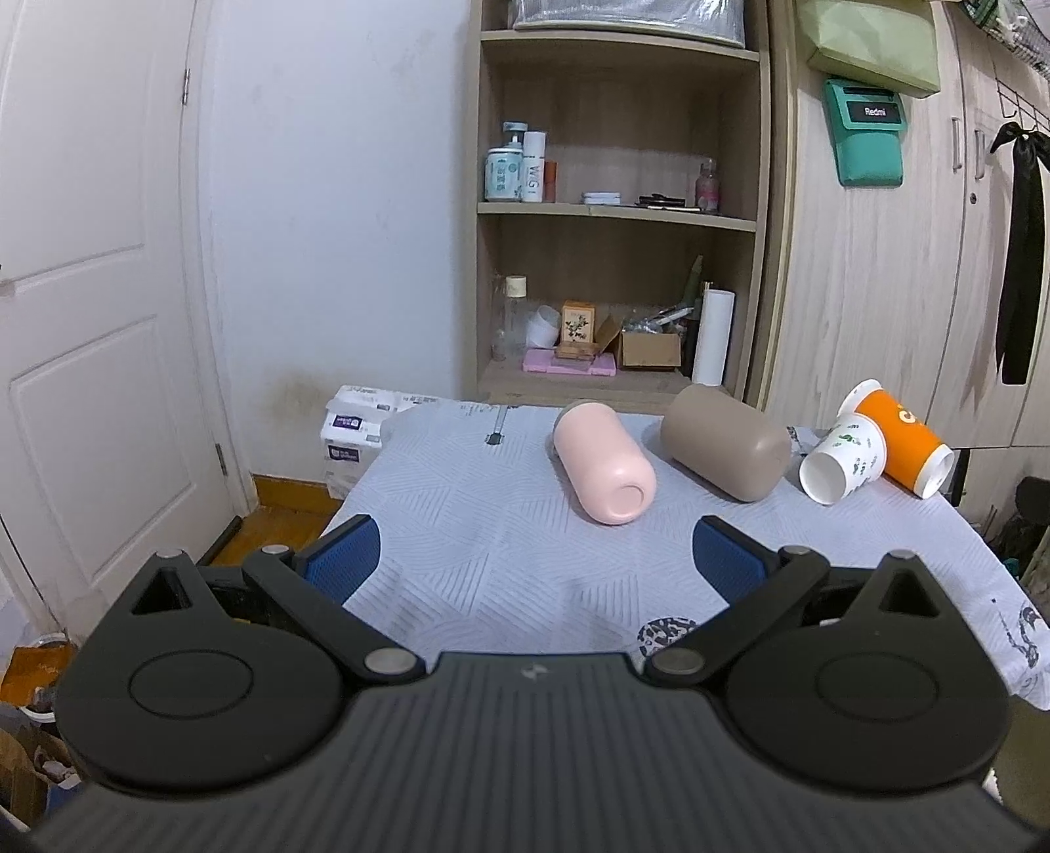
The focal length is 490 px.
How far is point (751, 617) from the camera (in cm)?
6.8
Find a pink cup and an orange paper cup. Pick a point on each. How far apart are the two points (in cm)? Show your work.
Pink cup: pixel (610, 472), depth ≈ 33.8 cm
Orange paper cup: pixel (917, 457), depth ≈ 37.1 cm
Gap across the image ≈ 32.7 cm
Depth gap = 37.1 − 33.8 = 3.3 cm
Straight-line distance = √(gap across the image² + depth gap²) = √(32.7² + 3.3²) = 32.9 cm
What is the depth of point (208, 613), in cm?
6.1
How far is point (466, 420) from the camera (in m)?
0.509
